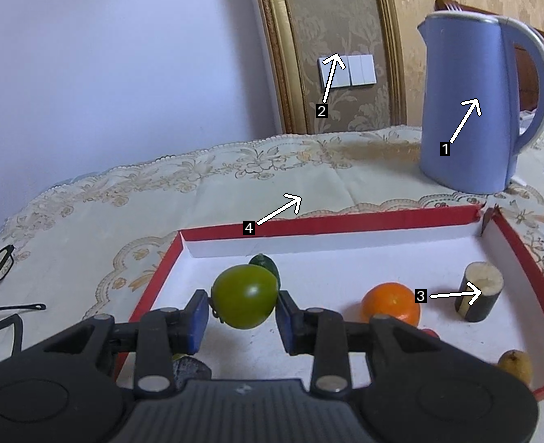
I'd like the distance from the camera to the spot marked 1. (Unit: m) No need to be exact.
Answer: About 0.28 meters
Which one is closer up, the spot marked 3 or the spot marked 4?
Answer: The spot marked 3
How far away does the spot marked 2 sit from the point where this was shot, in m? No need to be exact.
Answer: About 0.75 meters
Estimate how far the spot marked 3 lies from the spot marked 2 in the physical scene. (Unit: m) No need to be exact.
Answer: About 0.77 meters
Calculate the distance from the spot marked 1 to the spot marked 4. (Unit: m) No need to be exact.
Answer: About 0.26 meters
